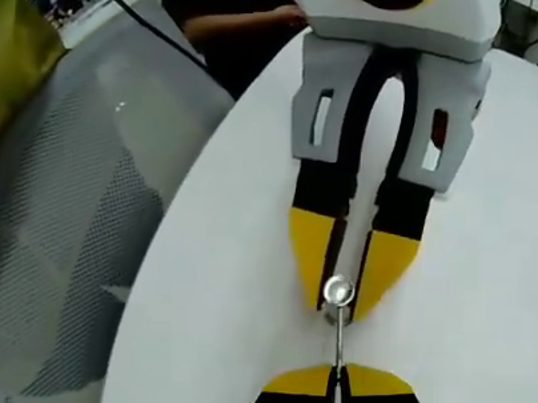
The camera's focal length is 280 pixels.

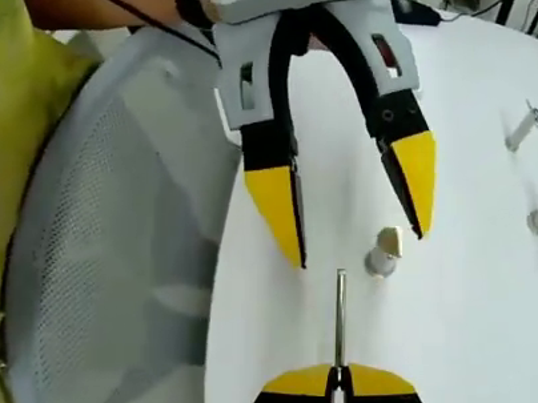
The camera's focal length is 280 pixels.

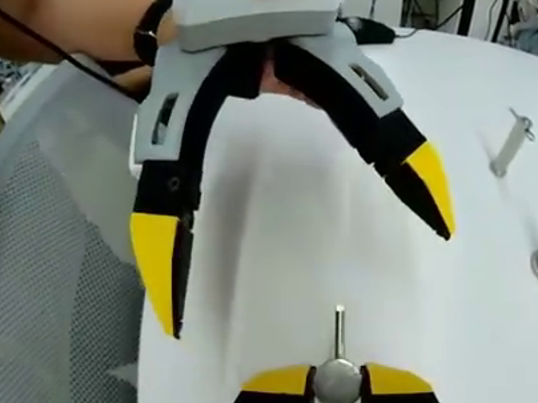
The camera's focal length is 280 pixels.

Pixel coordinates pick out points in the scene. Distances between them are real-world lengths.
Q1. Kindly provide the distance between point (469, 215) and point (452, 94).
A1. Close to 6.8 in.

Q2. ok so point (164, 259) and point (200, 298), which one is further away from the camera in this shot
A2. point (200, 298)

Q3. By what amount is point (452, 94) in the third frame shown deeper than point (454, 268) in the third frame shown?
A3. Point (452, 94) in the third frame shown sits 4.1 in further back.

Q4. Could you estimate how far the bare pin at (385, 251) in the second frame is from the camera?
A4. I'd estimate 6.2 in.

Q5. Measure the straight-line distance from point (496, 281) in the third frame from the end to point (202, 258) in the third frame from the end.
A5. That's roughly 8.6 in.

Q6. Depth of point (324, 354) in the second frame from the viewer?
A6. Approximately 7.6 in.

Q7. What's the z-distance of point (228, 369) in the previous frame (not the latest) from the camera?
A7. It's 8.2 in away.

